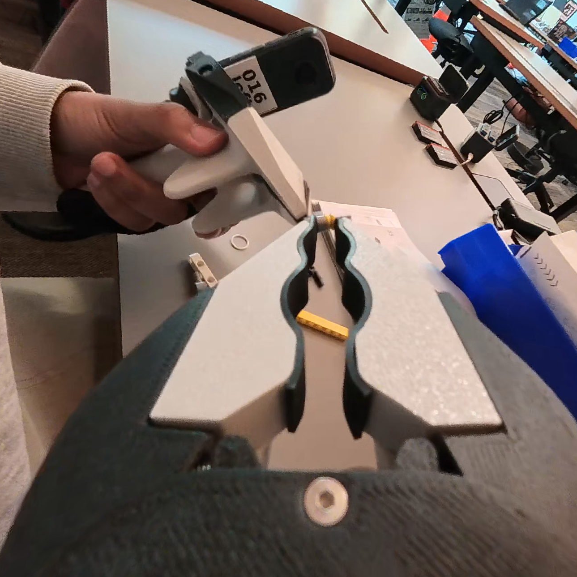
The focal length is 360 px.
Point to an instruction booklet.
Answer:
[373, 228]

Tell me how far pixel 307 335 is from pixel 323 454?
0.291 feet

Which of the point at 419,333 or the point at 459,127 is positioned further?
the point at 459,127

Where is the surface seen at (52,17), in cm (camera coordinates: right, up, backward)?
(-40.8, 47.9, -63.6)

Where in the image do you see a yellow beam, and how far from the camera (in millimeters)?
[323, 325], 311 millimeters

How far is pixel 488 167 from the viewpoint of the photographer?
2.289ft

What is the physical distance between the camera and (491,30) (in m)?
1.771

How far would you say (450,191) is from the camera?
1.849ft

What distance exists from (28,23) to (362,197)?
5.479 feet

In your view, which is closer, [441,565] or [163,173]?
[441,565]

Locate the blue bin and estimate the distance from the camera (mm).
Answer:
(549, 334), 298 mm

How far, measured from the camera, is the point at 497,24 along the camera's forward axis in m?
2.025

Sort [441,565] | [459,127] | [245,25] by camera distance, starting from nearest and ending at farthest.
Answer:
[441,565]
[245,25]
[459,127]

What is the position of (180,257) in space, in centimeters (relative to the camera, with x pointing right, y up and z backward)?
(-8.4, 2.7, -30.0)

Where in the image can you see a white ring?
(239,242)

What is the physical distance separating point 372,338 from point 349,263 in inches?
1.17

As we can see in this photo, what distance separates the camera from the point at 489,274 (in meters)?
0.347

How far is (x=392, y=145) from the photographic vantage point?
1.835 feet

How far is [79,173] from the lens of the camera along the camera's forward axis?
0.235 meters

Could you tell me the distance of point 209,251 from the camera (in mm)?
313

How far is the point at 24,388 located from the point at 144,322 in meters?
0.073
